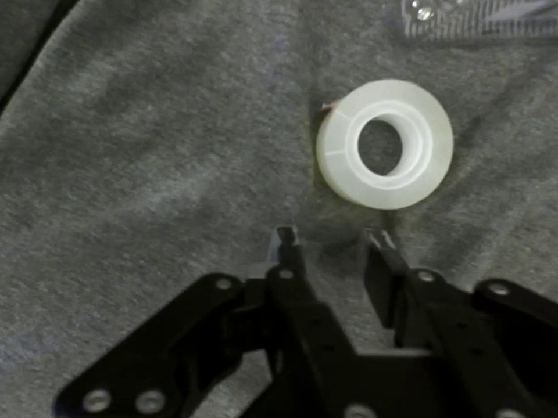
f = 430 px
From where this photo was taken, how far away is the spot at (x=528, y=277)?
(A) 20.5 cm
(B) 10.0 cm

(A)

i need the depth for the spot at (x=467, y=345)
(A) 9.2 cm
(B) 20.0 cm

(A)

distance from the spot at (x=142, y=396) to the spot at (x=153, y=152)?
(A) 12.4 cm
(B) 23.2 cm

(A)

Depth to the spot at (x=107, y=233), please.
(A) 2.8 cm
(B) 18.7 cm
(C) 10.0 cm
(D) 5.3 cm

(B)

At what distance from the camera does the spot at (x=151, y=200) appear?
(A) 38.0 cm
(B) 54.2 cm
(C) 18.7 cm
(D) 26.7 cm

(C)

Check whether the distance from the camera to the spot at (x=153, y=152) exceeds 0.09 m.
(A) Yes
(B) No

(A)

